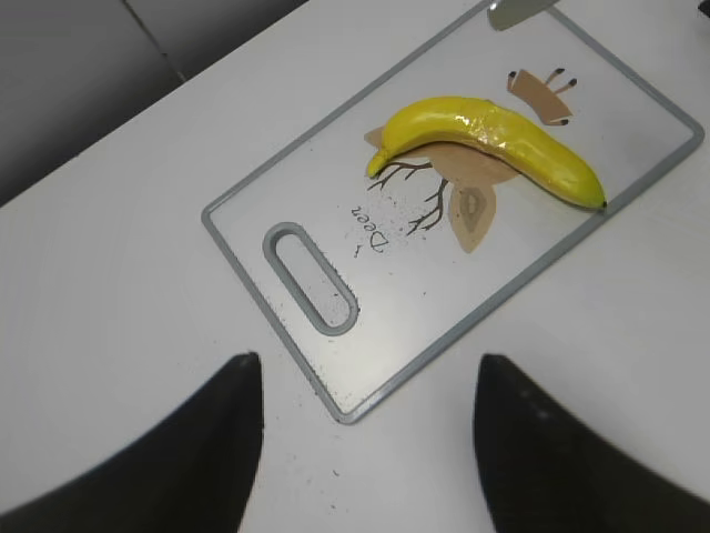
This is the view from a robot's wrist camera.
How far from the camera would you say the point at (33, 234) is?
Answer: Roughly 52.1 centimetres from the viewpoint.
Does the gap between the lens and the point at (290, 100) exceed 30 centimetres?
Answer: yes
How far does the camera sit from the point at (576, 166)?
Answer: About 40.8 centimetres.
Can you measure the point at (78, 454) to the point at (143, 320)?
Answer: Around 11.8 centimetres.
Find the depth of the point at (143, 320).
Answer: I'd estimate 47.5 centimetres.
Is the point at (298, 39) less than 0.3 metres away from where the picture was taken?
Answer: no
